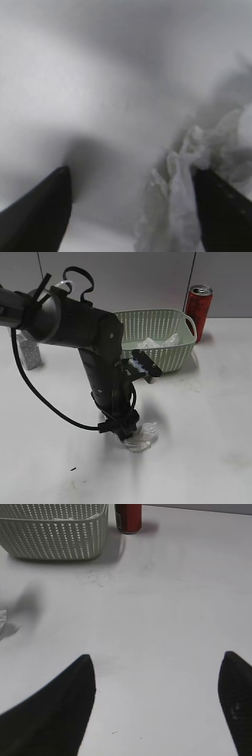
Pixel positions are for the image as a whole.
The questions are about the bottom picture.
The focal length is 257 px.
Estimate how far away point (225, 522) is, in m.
0.60
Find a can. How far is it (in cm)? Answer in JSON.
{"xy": [128, 517], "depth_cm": 52.2}
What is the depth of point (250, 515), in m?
0.63
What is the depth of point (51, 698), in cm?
8.1
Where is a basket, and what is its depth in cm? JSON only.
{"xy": [50, 535], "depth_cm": 42.2}
